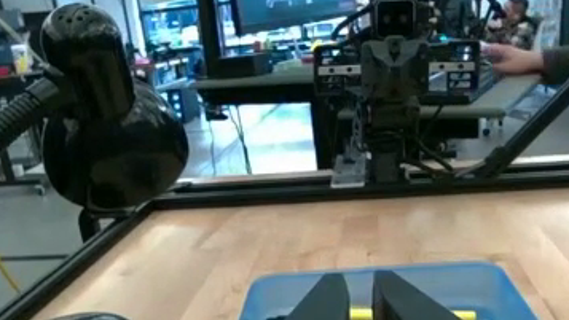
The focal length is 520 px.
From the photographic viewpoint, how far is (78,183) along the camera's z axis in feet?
1.474

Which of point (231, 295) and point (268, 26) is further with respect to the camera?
point (268, 26)

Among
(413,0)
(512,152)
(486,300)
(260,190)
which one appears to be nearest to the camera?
(486,300)

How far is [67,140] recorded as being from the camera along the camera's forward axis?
1.420 feet

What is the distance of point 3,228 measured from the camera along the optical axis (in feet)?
10.901

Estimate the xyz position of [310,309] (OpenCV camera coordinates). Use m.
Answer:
(0.004, 0.025, 0.084)

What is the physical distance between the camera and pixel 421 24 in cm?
59.2

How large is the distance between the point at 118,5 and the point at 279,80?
167.09 inches

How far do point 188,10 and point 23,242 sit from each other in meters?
2.745

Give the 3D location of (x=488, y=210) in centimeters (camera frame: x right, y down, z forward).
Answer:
(26.5, 6.6, 65.7)

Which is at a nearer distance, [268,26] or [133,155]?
[133,155]

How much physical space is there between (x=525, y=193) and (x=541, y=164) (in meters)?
0.074

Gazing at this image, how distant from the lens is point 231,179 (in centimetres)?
87.6

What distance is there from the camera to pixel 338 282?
0.327 ft

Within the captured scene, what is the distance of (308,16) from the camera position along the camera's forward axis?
143.9 centimetres

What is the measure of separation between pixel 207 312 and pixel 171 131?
0.578 ft

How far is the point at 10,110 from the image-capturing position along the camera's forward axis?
36.7cm

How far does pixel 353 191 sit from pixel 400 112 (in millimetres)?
135

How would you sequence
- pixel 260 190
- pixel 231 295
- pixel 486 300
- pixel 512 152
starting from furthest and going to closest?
pixel 260 190 → pixel 512 152 → pixel 231 295 → pixel 486 300

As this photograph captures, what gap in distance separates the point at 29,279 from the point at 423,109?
2312mm

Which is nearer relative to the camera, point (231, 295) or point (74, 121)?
point (74, 121)

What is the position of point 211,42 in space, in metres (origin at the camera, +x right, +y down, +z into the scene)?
(-0.180, -0.290, 1.315)

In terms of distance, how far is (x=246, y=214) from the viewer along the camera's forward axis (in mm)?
760
